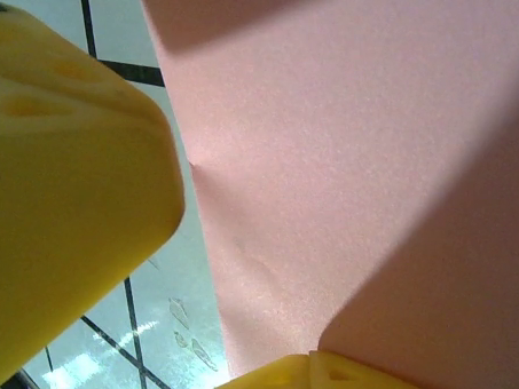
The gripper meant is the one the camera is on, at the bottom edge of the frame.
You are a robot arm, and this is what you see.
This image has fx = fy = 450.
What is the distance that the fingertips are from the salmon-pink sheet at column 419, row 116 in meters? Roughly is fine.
0.06 meters, roughly.
